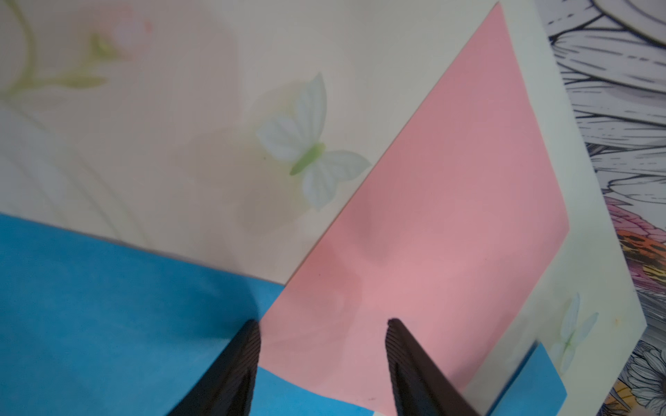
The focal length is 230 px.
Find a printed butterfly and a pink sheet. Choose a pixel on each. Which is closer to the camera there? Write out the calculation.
Printed butterfly: at (288, 136), depth ≈ 8.6 cm
Pink sheet: at (435, 252), depth ≈ 13.3 cm
Compare the depths: 8.6 < 13.3
Closer to the camera: printed butterfly
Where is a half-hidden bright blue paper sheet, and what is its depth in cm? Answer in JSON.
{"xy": [119, 321], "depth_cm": 7.7}
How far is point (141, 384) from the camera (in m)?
0.085
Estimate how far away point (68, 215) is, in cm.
6.7
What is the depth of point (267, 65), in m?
0.078
